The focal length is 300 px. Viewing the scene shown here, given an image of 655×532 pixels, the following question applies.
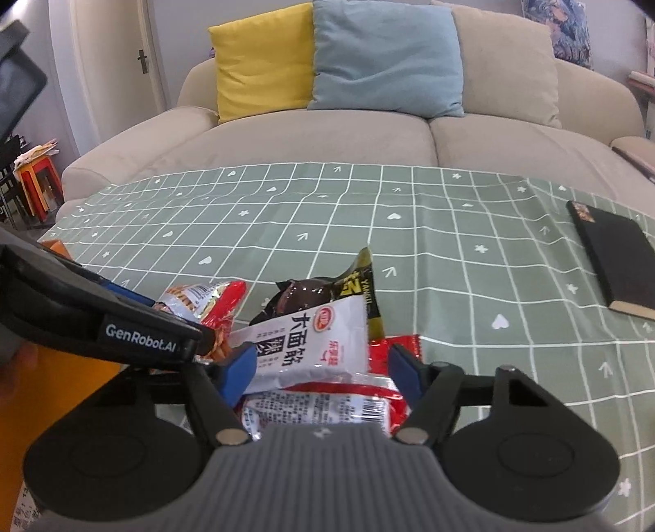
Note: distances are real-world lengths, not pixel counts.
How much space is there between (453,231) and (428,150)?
0.947ft

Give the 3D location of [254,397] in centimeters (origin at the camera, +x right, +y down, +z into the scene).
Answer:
(-3.9, 6.9, 16.1)

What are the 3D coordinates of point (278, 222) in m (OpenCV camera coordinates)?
(-0.052, -0.061, 0.346)

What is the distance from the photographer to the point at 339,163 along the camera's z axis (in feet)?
1.55

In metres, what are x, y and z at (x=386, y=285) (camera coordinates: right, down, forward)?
(0.052, 0.007, 0.250)

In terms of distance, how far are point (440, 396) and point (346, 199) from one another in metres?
0.33

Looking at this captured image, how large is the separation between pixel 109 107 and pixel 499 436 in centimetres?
271.9

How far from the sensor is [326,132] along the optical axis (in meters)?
0.58

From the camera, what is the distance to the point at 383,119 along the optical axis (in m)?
0.64

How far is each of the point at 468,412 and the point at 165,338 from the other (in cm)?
15.6

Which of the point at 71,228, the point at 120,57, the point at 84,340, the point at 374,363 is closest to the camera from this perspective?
the point at 84,340

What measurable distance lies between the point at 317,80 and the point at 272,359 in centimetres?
84.6

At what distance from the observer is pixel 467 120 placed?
0.61 metres

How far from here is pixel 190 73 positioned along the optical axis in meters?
0.98

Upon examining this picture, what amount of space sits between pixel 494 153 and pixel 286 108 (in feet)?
2.09

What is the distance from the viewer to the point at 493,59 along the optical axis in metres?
0.61

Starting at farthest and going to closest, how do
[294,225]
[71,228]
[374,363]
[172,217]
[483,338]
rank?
1. [71,228]
2. [172,217]
3. [294,225]
4. [483,338]
5. [374,363]

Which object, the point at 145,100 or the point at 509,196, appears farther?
the point at 145,100

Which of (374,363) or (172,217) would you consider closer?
(374,363)

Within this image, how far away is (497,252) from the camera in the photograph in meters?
0.27

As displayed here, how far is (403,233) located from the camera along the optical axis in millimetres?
305

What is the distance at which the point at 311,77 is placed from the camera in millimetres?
780

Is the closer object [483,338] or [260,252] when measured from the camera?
[483,338]
